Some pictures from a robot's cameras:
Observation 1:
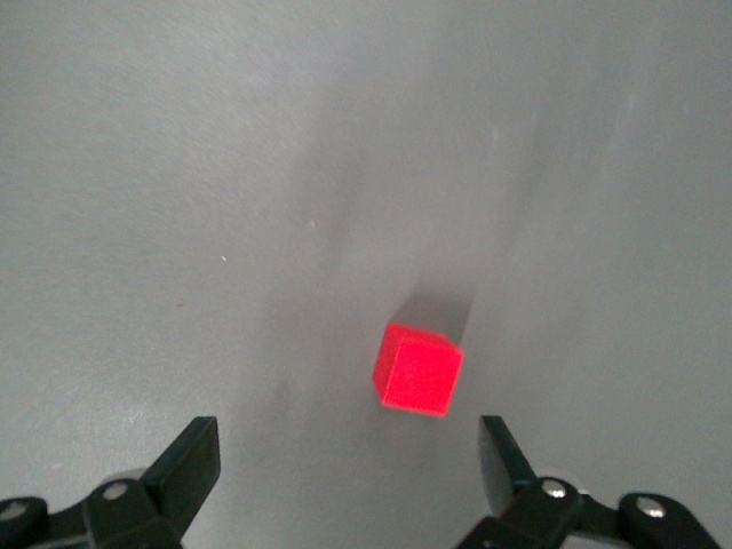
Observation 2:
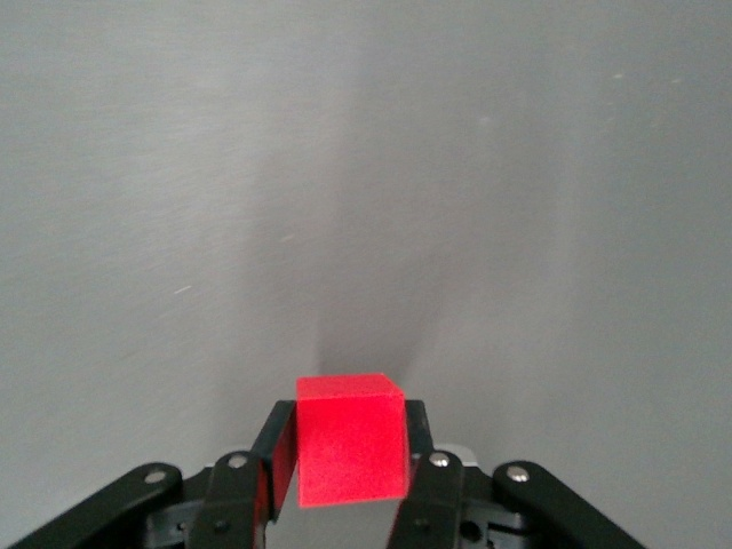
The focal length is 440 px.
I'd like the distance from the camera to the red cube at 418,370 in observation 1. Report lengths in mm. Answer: 206 millimetres
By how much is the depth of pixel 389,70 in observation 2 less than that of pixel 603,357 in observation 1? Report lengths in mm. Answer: 56 millimetres
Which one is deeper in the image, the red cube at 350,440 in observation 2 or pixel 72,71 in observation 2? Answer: Pixel 72,71 in observation 2
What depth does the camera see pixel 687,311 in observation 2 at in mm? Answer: 238 millimetres
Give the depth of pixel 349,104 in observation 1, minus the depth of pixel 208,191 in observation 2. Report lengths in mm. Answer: 32 millimetres
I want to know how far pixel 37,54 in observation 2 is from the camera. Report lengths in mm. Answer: 180 millimetres
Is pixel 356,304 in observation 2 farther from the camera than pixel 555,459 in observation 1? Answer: No
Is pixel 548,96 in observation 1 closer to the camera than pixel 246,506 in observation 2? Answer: No
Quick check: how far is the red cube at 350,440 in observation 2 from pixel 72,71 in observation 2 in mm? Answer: 186 millimetres
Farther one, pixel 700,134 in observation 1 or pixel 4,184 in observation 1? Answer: Pixel 700,134 in observation 1
